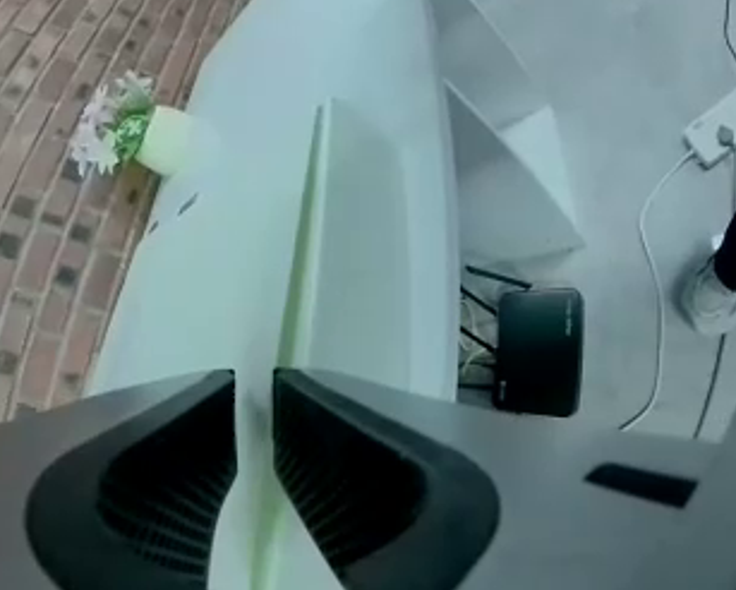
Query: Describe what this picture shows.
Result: A gripper with dark jaws reaches over a pale surface with a long white object on it, with a small potted flower by a brick-patterned area on the left and a black router, white cable and power strip on the right.
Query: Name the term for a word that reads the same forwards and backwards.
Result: A palindrome
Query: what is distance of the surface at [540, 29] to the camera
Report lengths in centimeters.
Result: Close to 82.4 centimeters.
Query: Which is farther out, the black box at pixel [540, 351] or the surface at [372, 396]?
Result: The more distant is the black box at pixel [540, 351].
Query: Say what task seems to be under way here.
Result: The gripper seems to be picking up or moving a long, pale object on a white surface.
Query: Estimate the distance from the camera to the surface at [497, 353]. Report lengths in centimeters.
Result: Roughly 83.1 centimeters.
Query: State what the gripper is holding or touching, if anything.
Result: The gripper's jaws appear to be closing on or holding the near end of a long, pale, thin-edged object.
